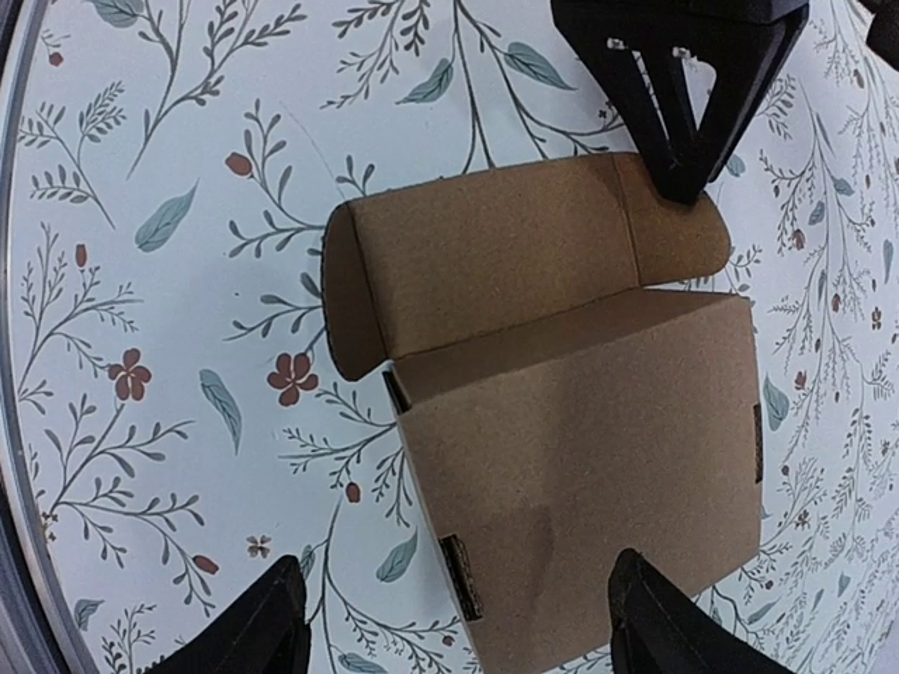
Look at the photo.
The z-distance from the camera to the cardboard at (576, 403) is 4.6 inches.
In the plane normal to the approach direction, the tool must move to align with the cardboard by 1.2 inches to the right and 0.8 inches up.
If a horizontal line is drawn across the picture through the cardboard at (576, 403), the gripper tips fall below it.
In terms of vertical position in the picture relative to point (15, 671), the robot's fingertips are further up.
